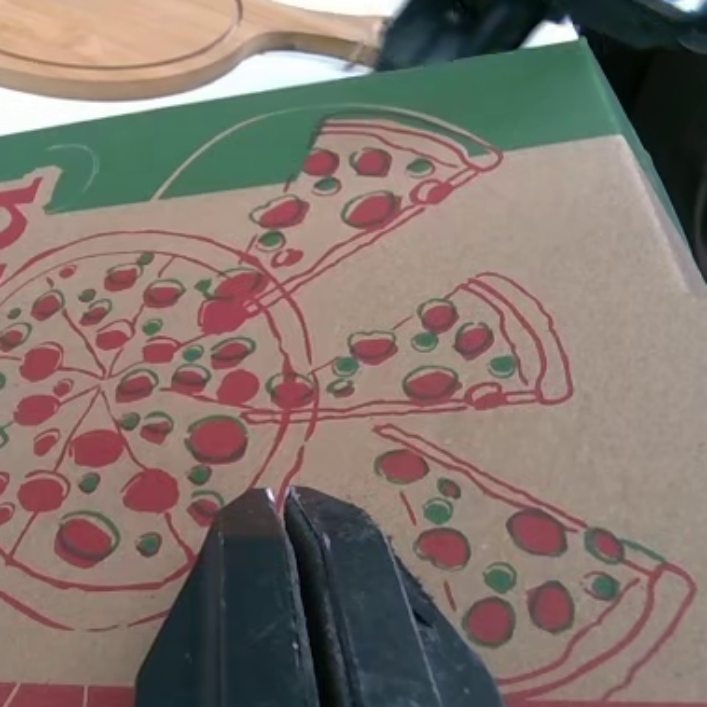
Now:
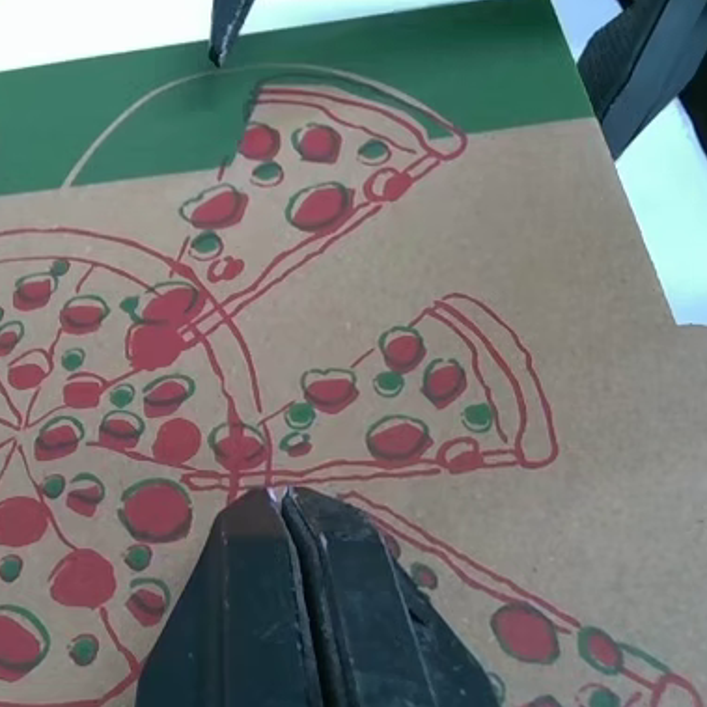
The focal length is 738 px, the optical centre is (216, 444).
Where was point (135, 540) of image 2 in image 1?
[197, 462]
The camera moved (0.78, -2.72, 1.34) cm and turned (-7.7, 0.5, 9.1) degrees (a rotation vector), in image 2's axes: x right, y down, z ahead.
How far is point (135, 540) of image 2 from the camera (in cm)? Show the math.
In image 1: (197, 462)
Lens distortion: small
Without the rotation = (197, 462) rotated by (7.7, -0.5, -9.1) degrees = (186, 366)
Shift in y = 366 - 540 = -174 px
Pixels from centre = 366 - 444 = -78 px
Depth = (focal length * move down - pixels from centre * move ahead) / shift = (738 * (-2.72) - (-78) * 1.34) / (-174) = (-2007.36 - (-104.52)) / (-174) = -1902.84 / (-174) = 10.9 cm
